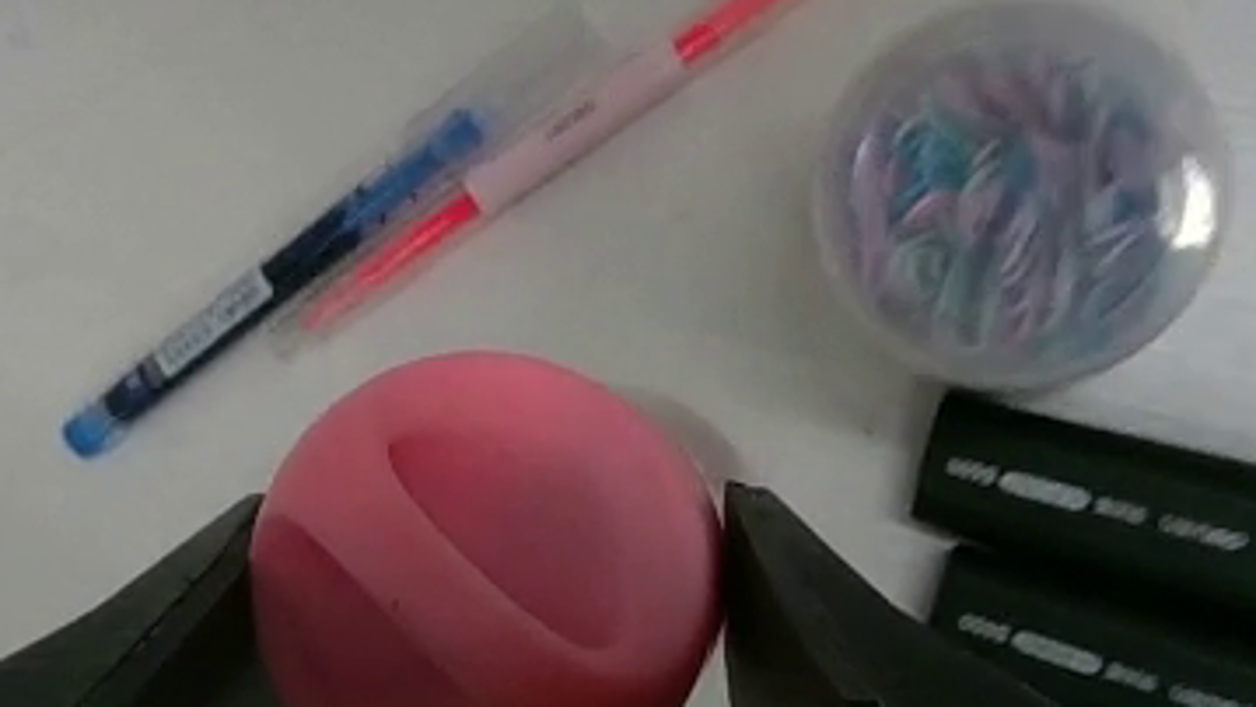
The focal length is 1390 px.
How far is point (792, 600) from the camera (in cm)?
10.8
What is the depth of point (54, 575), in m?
0.298
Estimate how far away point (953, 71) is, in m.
0.208
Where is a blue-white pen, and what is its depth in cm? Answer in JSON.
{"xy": [348, 225], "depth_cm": 28.0}
